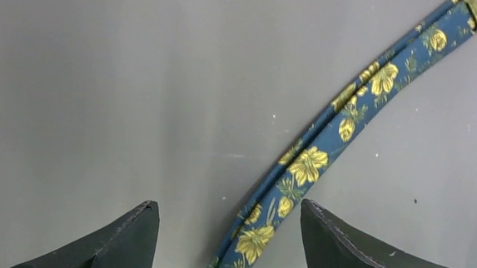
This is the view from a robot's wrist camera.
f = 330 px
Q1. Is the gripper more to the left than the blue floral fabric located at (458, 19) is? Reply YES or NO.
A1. YES

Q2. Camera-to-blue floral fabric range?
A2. approximately 0.384 m

